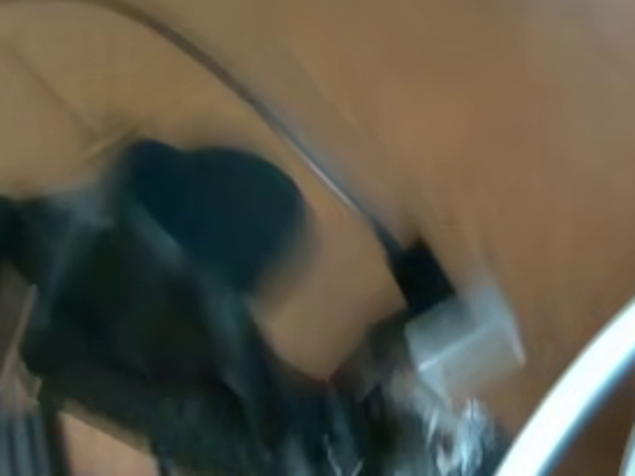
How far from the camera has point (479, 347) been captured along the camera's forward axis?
0.290 metres

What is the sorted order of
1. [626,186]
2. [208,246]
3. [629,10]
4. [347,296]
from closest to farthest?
[208,246] < [626,186] < [347,296] < [629,10]

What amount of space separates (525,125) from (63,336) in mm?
506

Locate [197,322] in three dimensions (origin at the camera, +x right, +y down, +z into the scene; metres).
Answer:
(-0.035, 0.025, 0.234)

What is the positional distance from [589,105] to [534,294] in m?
0.201

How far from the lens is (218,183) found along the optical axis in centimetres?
25.5

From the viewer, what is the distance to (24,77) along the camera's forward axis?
2.886 feet

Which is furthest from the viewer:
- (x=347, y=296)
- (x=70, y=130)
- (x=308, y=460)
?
(x=70, y=130)

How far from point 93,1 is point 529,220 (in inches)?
21.49

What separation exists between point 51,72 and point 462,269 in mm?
546

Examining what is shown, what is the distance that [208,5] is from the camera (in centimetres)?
89.6

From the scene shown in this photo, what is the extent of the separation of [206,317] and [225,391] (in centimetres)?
4.0

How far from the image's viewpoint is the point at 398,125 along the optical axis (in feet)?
2.436

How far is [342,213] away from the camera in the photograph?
2.300 ft

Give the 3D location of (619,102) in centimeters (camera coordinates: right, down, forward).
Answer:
(26.4, -11.8, 62.2)

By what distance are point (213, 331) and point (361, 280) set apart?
16.12 inches

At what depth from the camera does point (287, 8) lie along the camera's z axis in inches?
36.57

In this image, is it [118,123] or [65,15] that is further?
[118,123]

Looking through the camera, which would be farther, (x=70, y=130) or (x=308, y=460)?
(x=70, y=130)

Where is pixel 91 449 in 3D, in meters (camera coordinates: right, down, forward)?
(-0.186, 0.177, 0.669)

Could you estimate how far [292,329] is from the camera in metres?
0.643

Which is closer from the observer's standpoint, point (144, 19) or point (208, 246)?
point (208, 246)

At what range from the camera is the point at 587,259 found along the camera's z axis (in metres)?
0.543
